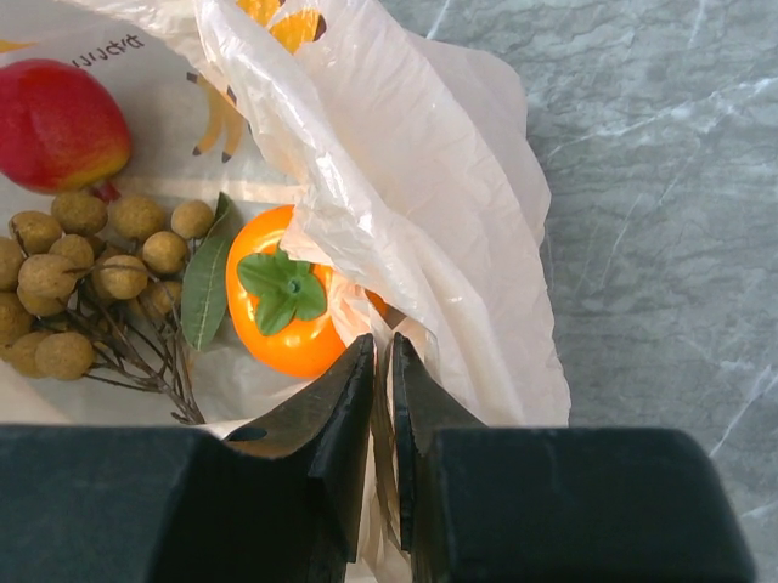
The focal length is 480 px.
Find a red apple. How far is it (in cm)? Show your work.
Location: (63, 126)
Opposite edges: (65, 64), (65, 190)
Size in the image = 190 - 64 = 126 px
Physical size ≈ 7.0 cm
Depth = focal length × physical size / size in the image = 480 × 7.0 / 126 = 26.7 cm
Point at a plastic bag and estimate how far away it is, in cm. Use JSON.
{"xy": [387, 130], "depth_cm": 15.7}
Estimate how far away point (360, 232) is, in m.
0.132
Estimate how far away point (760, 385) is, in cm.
21.6
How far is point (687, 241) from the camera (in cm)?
22.7
